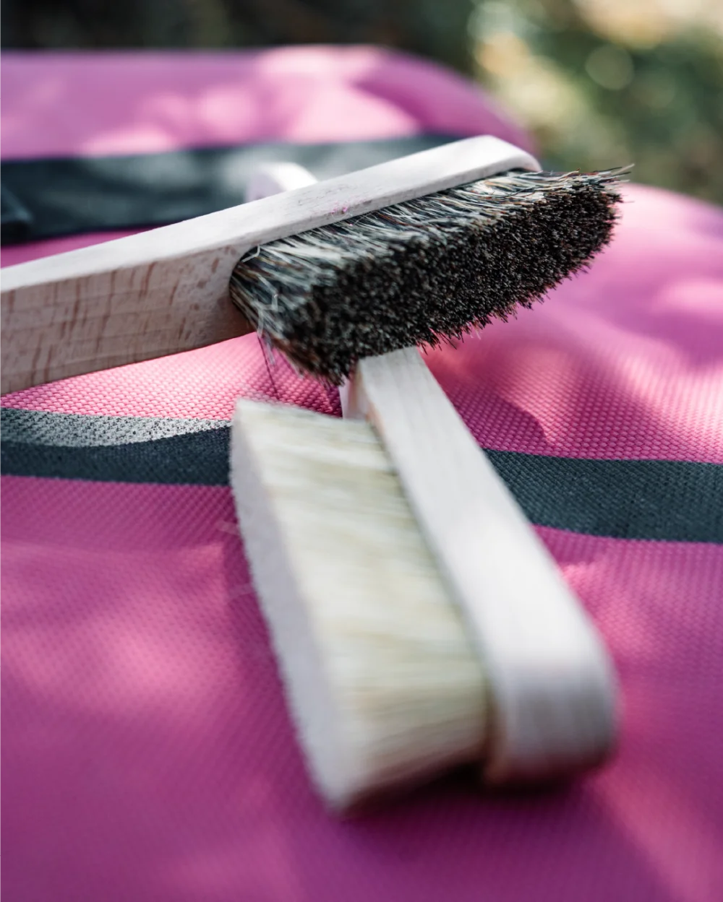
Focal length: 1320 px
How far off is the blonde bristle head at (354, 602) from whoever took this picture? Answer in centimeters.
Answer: About 23.9 cm.
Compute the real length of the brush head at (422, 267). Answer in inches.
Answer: Around 3.5 in long.
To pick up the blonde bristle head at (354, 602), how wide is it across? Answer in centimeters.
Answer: Probably around 3.2 cm.
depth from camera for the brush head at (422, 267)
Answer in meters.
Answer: The depth is 0.300 m.
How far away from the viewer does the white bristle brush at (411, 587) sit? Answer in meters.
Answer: It's 0.245 m away.
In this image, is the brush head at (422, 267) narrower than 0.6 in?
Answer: nope
